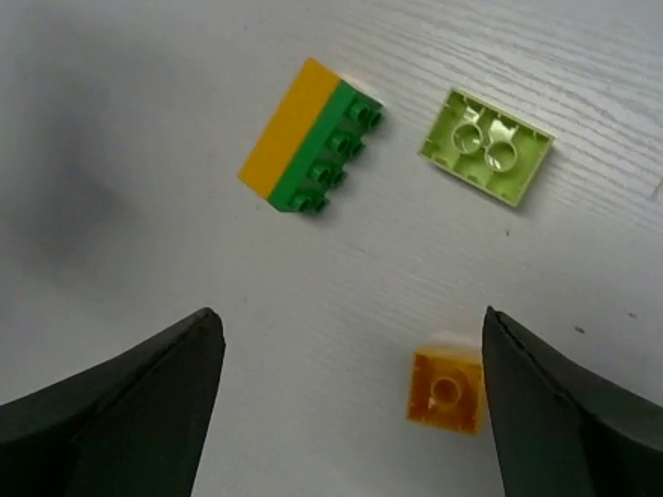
Depth to the small orange brick @ (446, 389), please. Answer in cm.
That's 25.0 cm.
How far into the scene is the pale yellow-green brick @ (487, 148), counting from the camera, in cm?
It's roughly 23.8 cm from the lens.
State how much farther from the camera the spot at pixel (54, 76) is than the spot at pixel (648, 32). Answer in cm.
13.2 cm behind.
